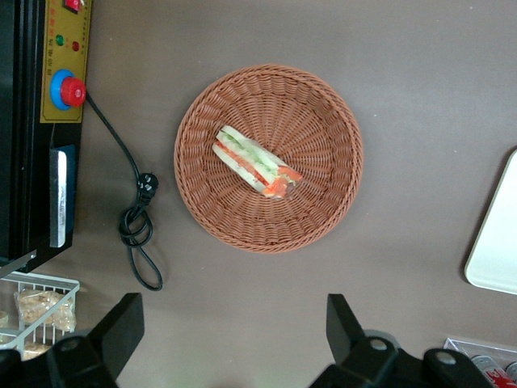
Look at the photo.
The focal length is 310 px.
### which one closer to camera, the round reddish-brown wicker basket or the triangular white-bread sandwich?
The triangular white-bread sandwich.

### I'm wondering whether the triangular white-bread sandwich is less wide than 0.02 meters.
Nope.

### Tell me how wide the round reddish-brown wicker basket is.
0.293 meters.

